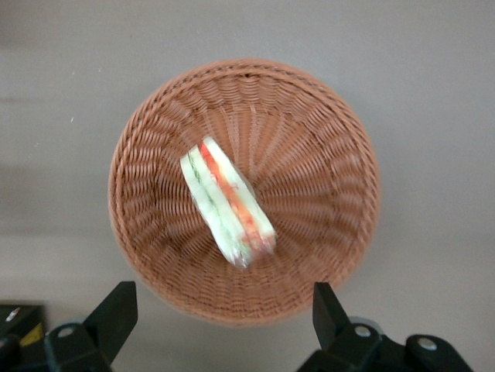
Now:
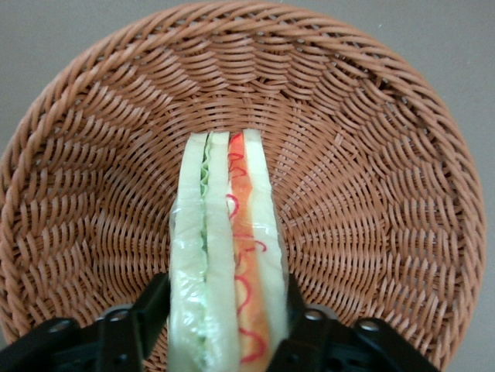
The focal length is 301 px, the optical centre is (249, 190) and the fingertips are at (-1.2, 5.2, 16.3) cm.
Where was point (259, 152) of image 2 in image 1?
[215, 146]
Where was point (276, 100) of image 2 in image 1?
[209, 114]
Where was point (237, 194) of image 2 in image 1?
[214, 173]
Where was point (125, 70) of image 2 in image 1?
[140, 137]
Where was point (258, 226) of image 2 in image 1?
[230, 180]
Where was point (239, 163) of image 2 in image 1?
[209, 158]
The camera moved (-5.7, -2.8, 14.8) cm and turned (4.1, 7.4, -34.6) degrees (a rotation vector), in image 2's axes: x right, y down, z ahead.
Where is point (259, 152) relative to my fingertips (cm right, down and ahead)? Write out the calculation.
Match in image 1: (215, 146)
Lens distortion: small
Without the rotation = (215, 146) rotated by (-4.1, -7.4, 34.6) degrees = (203, 143)
Shift in x = 203 - 259 = -56 px
Pixels from centre = 203 - 249 = -46 px
Depth = (focal length · move right - pixels from centre · move ahead) / shift = (301 · (-5.7) - (-46) · 14.8) / (-56) = (-1715.7 - (-680.8)) / (-56) = -1034.9 / (-56) = 18.5 cm
Right of the camera = (x - centre x) · depth / focal length = (259 - 249) · 18.5 / 301 = 0.6 cm
Down from the camera = (y - centre y) · depth / focal length = (152 - 190) · 18.5 / 301 = -2.3 cm
From the fingertips = (right, down, depth) - fingertips = (0.6, -2.3, 18.5) - (-1.2, 5.2, 16.3) = (1.8, -7.5, 2.2) cm
Between the fingers? no
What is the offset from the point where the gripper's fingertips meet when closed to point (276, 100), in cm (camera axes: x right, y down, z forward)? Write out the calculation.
Match in image 1: (209, 114)
Lens distortion: small
Without the rotation = (209, 114) rotated by (-4.1, -7.4, 34.6) degrees = (216, 114)
Shift in x = 216 - 276 = -60 px
Pixels from centre = 216 - 249 = -33 px
Depth = (focal length · move right - pixels from centre · move ahead) / shift = (301 · (-5.7) - (-33) · 14.8) / (-60) = (-1715.7 - (-488.4)) / (-60) = -1227.3 / (-60) = 20.5 cm
Right of the camera = (x - centre x) · depth / focal length = (276 - 249) · 20.5 / 301 = 1.8 cm
Down from the camera = (y - centre y) · depth / focal length = (100 - 190) · 20.5 / 301 = -6.1 cm
From the fingertips = (right, down, depth) - fingertips = (1.8, -6.1, 20.5) - (-1.2, 5.2, 16.3) = (3.0, -11.3, 4.2) cm
Between the fingers? no
